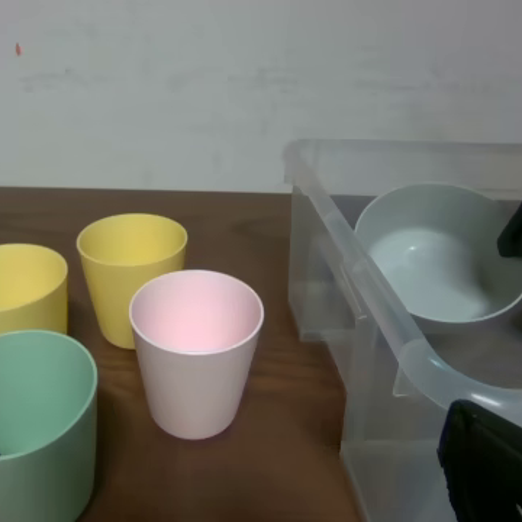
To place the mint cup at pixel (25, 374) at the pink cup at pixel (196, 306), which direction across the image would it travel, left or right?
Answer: right
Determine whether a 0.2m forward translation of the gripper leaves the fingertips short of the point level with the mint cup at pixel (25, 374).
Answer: no
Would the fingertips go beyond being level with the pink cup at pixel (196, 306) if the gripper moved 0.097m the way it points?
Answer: no
